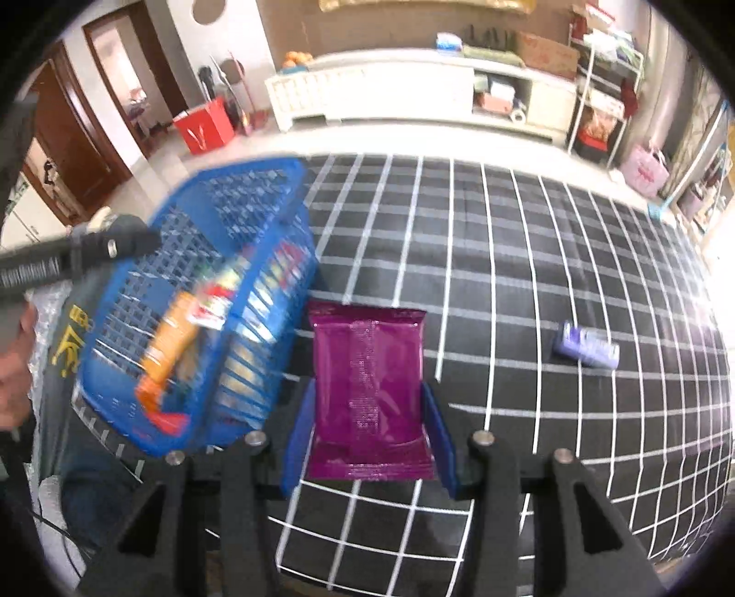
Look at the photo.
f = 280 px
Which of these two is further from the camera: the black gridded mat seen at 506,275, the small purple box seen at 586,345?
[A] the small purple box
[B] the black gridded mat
B

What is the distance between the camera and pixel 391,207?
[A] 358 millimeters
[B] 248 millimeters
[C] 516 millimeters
A

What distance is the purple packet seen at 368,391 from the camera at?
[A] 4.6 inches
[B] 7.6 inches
A

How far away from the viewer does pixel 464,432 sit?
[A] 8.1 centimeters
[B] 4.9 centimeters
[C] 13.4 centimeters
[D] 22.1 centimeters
A

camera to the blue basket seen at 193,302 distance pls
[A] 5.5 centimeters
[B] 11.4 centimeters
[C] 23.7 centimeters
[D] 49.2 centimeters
C

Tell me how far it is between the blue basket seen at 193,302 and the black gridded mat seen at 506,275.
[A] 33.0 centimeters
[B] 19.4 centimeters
A

